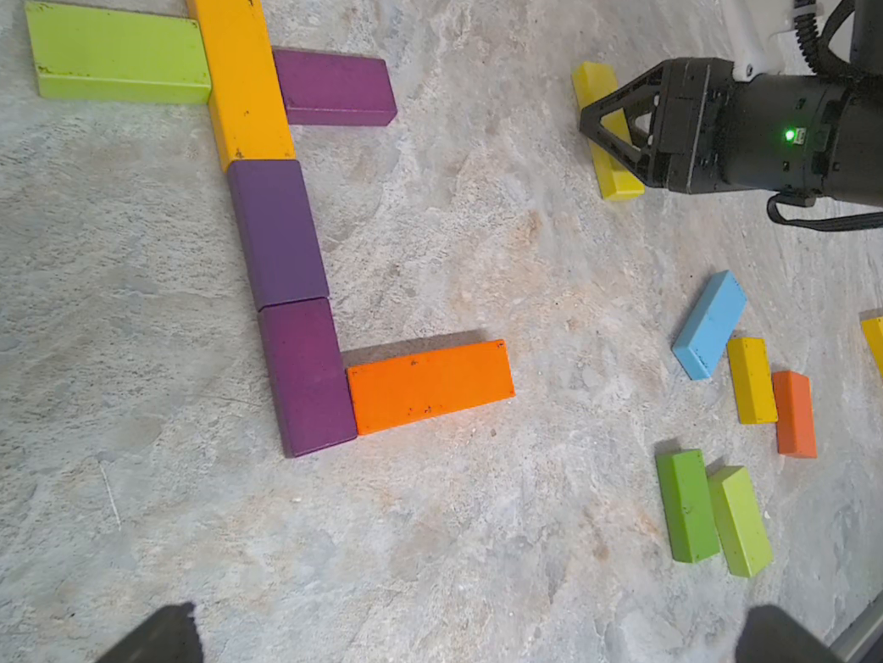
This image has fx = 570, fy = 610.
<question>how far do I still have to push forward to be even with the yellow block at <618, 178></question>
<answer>The yellow block at <618, 178> is 30.5 centimeters ahead.</answer>
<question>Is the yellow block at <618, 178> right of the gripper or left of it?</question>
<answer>Confirmed: right.</answer>
